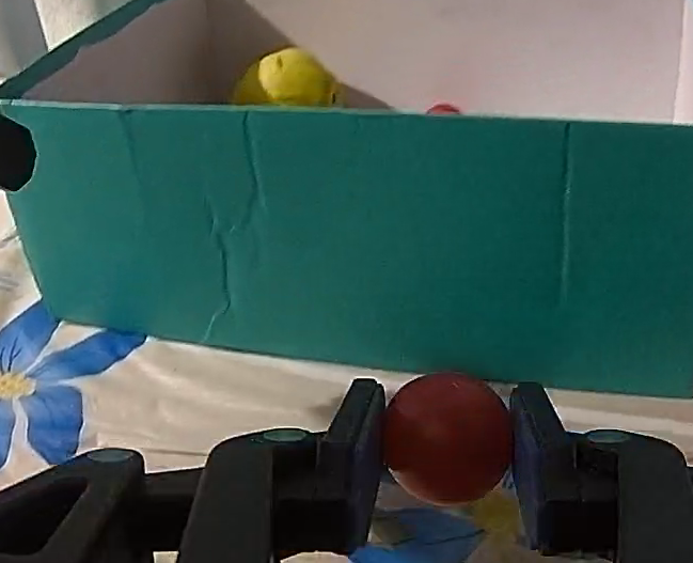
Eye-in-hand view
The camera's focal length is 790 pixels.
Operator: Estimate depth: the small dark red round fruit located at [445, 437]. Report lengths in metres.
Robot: 0.118
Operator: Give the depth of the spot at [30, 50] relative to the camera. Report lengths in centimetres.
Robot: 63.2
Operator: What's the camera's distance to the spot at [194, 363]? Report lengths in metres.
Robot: 0.321
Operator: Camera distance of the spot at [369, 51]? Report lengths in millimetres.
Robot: 446
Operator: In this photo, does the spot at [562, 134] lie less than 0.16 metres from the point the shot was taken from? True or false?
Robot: false
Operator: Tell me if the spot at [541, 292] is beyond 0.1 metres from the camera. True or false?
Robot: true
